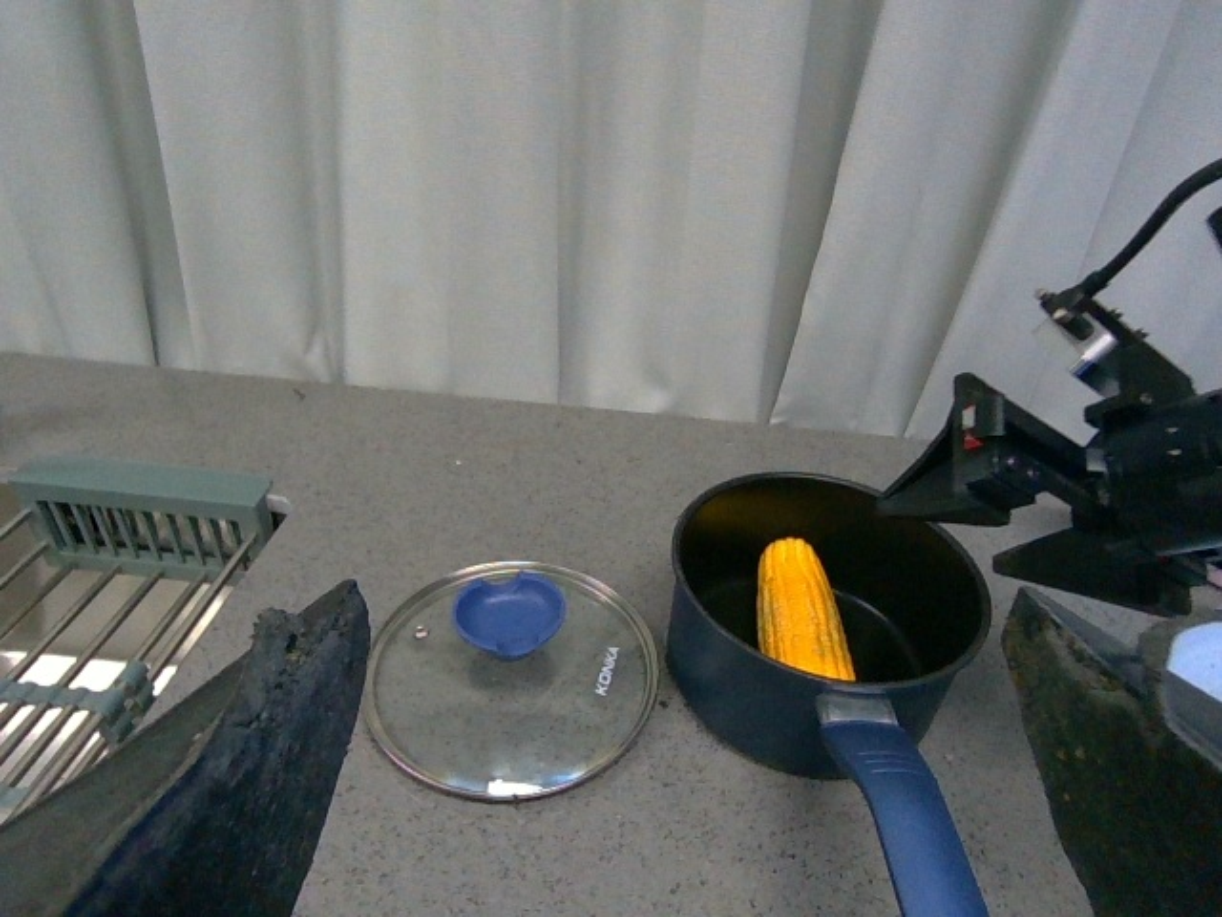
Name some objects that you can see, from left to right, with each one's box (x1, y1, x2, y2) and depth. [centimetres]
1. metal dish rack: [0, 458, 283, 821]; 61.4 cm
2. glass pot lid: [365, 562, 659, 800]; 44.5 cm
3. dark blue saucepan: [666, 474, 991, 917]; 46.8 cm
4. yellow corn cob: [756, 539, 855, 680]; 42.4 cm

